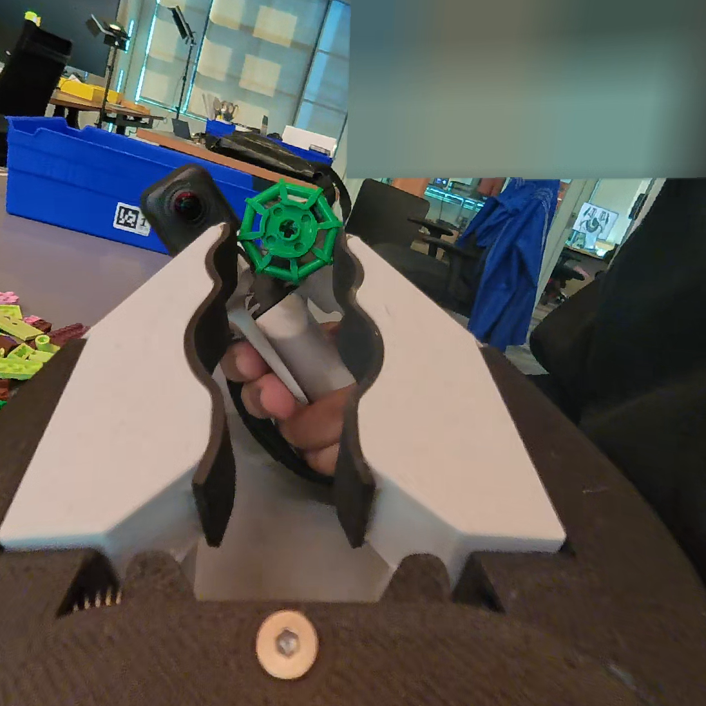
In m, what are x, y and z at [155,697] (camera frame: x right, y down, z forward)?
(-0.018, 0.030, 0.049)

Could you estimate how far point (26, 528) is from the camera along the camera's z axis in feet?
0.206

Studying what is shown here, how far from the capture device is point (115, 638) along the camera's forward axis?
5.2 cm

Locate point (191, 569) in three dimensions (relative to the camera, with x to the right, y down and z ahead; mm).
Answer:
(-65, 82, 208)

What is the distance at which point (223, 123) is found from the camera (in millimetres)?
2442

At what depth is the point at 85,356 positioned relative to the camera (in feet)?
0.284

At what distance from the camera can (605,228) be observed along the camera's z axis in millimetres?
4737

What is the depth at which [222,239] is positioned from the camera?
0.398 feet

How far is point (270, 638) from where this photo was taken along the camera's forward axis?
2.15 inches

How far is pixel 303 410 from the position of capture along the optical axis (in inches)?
9.28

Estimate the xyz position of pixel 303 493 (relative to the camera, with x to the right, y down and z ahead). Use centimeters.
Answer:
(-2.9, 7.0, 28.2)

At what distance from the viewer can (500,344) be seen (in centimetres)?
231.8
